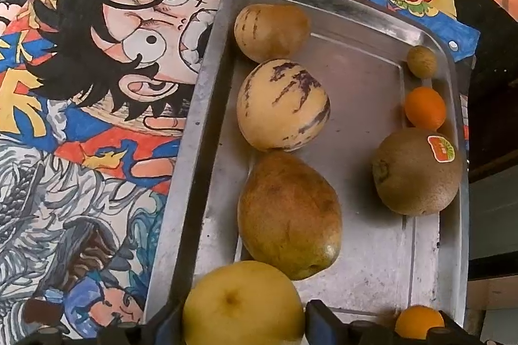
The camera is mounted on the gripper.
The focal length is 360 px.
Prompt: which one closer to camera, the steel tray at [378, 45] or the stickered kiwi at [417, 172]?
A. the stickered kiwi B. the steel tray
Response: A.

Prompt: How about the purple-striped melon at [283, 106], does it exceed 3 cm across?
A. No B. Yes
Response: B.

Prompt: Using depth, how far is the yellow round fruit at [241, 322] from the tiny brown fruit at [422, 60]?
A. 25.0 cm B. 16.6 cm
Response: A.

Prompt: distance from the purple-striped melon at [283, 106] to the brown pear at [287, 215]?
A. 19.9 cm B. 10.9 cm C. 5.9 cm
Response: C.

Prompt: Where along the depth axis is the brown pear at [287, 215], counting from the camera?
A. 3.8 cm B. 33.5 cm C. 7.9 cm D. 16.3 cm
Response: D.

